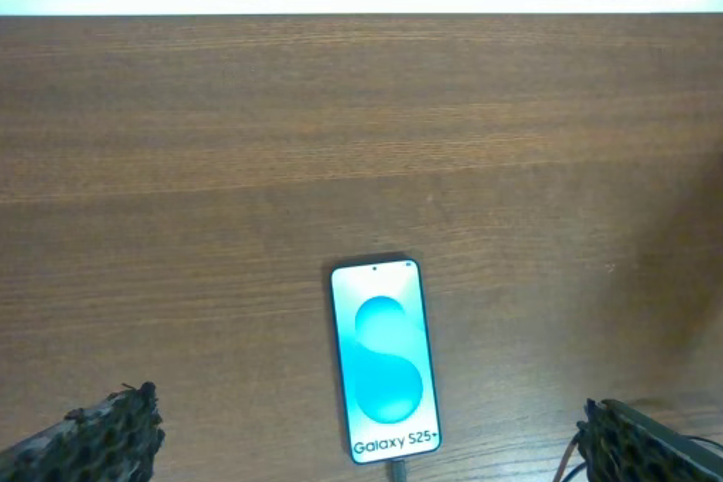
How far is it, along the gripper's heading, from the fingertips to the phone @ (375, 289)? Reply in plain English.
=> Along the gripper's pointing direction, the phone @ (375, 289) lies ahead of the fingertips by 25.7 centimetres.
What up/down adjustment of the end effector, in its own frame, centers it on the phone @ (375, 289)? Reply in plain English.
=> The up/down offset of the phone @ (375, 289) from the tool axis, in the gripper frame, is 11.8 centimetres down.
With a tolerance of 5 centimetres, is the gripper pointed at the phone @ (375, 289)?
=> No.
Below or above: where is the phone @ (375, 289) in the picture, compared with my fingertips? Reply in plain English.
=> In the picture, the phone @ (375, 289) is above the fingertips.
